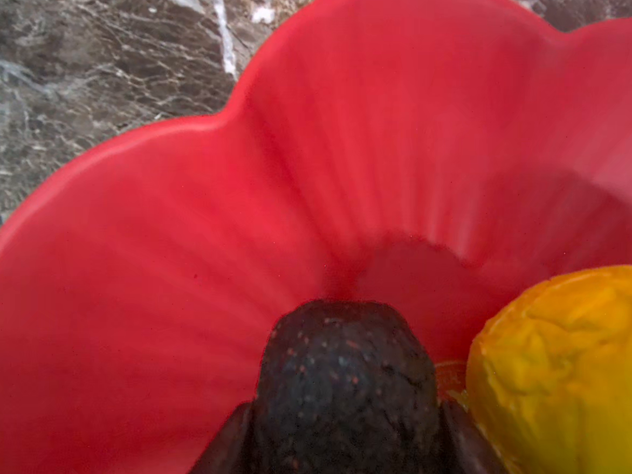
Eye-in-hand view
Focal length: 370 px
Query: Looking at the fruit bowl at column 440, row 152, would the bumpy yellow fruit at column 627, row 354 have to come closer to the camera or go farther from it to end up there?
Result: farther
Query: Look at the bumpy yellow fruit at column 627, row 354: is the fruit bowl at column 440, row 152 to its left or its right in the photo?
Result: left
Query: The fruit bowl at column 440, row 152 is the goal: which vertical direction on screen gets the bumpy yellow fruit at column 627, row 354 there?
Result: up
